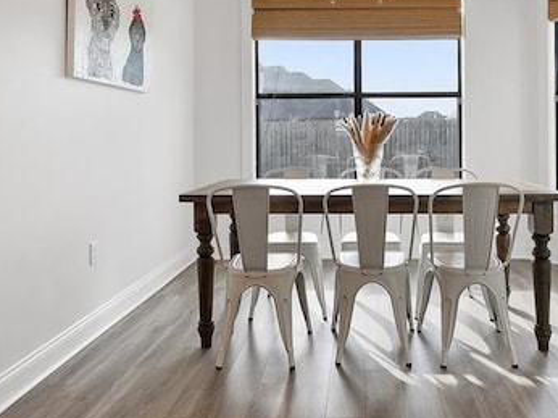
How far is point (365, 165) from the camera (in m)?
3.61
